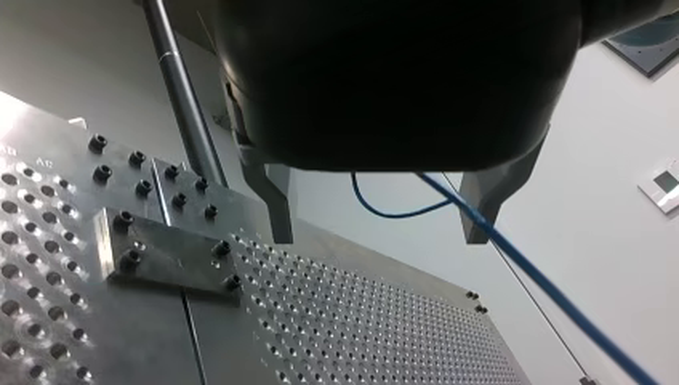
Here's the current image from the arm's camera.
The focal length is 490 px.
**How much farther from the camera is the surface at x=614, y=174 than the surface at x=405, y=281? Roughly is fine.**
0.8 m

